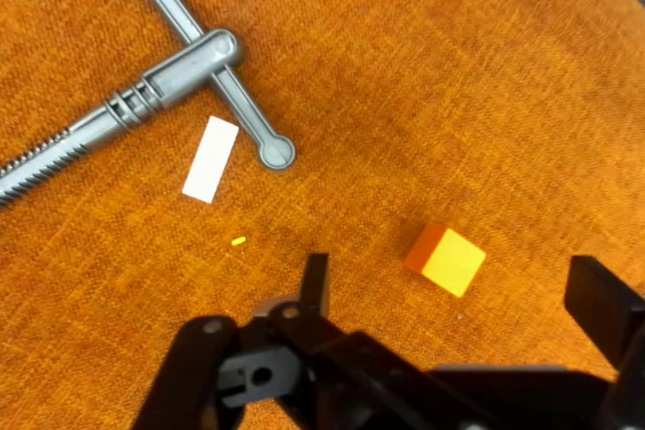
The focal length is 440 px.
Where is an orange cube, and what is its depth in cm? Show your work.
Position in the image: (447, 260)
Endpoints: (415, 240), (474, 275)
Span in pixels = √((474 − 415)² + (275 − 240)²) = 69 px
Real span ≈ 3.4 cm
Distance = focal length × real span / span in pixels = 440 × 3.4 / 69 = 21.7 cm
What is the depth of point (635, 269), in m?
0.266
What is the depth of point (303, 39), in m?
0.207
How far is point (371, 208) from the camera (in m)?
0.222
